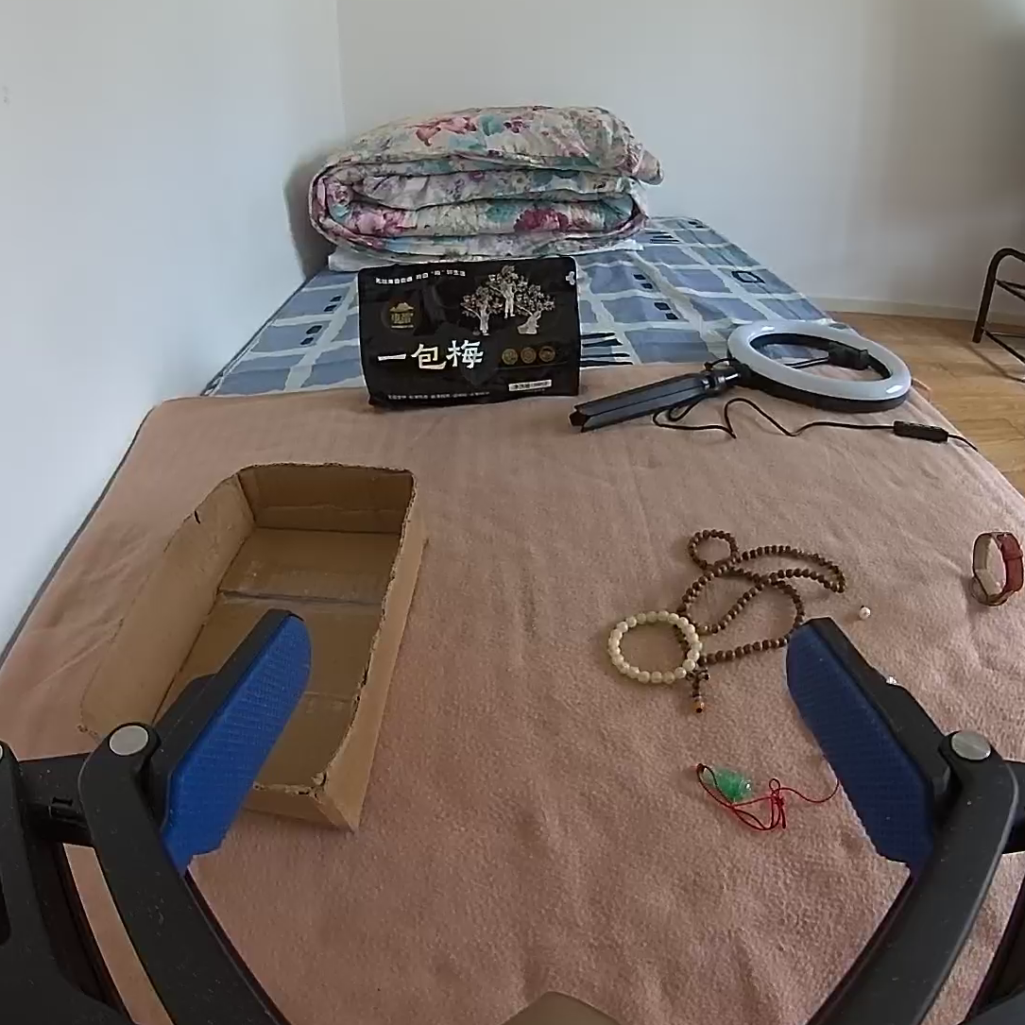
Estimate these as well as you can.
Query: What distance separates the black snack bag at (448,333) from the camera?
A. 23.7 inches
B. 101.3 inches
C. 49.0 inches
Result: A
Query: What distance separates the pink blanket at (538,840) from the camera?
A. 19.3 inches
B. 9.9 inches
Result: B
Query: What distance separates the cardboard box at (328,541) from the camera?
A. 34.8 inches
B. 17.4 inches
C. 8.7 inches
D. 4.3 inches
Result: B
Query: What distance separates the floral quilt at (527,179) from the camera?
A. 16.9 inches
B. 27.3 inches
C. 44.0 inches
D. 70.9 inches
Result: C
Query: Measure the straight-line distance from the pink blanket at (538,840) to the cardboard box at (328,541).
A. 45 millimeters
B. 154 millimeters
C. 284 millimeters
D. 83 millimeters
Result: C
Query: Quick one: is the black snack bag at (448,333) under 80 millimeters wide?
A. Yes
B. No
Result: B
